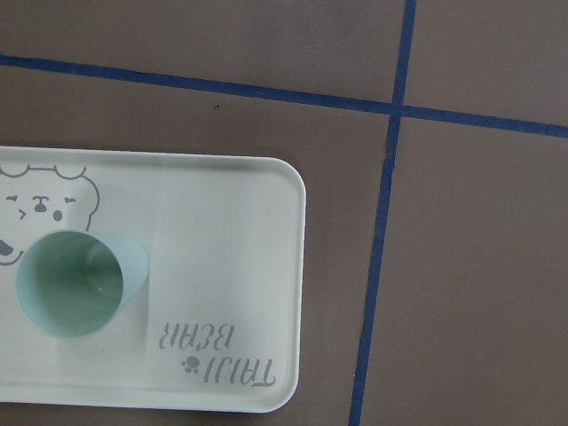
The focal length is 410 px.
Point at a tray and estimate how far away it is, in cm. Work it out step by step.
Pixel: (208, 339)
Endpoints: (143, 406), (153, 153)
Span in pixels = √((153 - 143)² + (406 - 153)²) = 253 px
Real span ≈ 22.2 cm
Distance from the camera = focal length · real span / span in pixels = 410 · 22.2 / 253 = 36.0 cm
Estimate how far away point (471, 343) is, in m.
0.37
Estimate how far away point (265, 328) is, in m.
0.36
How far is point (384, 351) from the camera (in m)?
0.37
